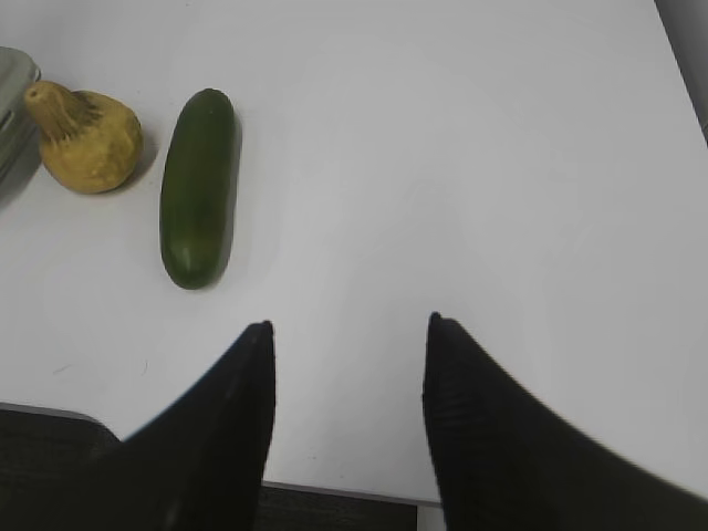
How far back from the lens is the sage-lidded lunch box @ (18, 69), in centimeters? Digits only.
Answer:
39.9
How far back from the lens is the cucumber @ (197, 196), in centimeters? Digits only.
Answer:
36.8
need width of the cucumber @ (197, 196)
Use centimeters. Digits only.
Answer:
5.4
